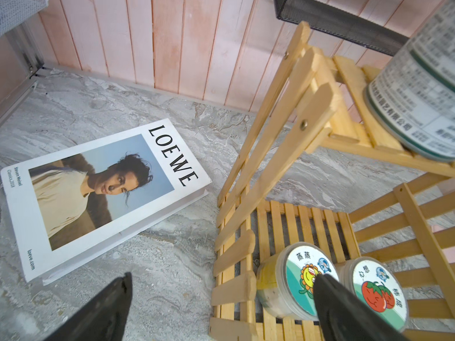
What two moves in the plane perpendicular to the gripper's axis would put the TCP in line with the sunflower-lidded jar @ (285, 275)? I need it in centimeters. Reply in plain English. Move 7.5 centimeters to the right and 11.9 centimeters down.
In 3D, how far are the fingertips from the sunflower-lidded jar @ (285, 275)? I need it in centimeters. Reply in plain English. Looks like 16.8 centimeters.
